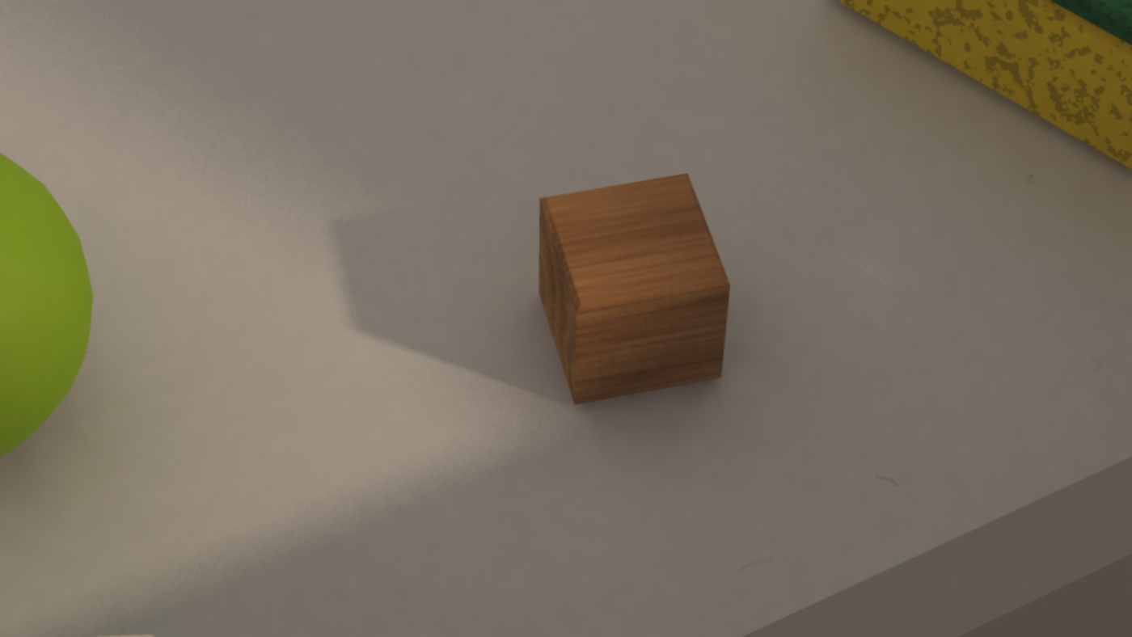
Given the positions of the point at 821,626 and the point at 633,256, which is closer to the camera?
the point at 821,626

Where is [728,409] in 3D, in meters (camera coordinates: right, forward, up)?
(0.029, 0.467, -0.016)

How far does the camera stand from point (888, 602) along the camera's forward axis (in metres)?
0.350

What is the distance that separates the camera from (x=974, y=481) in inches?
18.00

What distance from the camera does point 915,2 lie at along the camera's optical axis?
1.701 ft

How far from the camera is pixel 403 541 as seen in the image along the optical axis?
447 mm

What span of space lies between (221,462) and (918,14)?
170 millimetres

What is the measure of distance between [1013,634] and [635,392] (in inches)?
4.97

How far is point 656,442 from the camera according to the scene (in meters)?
0.462

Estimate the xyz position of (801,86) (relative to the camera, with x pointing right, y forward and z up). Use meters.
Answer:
(0.048, 0.521, 0.047)

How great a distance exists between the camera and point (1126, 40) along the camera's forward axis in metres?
0.485

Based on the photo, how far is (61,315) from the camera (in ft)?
1.417

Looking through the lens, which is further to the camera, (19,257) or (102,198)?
(102,198)

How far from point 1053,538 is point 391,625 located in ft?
0.415

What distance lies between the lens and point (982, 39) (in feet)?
1.678

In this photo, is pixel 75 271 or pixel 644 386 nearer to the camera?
pixel 75 271

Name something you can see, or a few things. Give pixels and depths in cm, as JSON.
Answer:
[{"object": "block", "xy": [632, 288], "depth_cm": 44.9}]

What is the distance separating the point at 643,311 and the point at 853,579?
0.059m
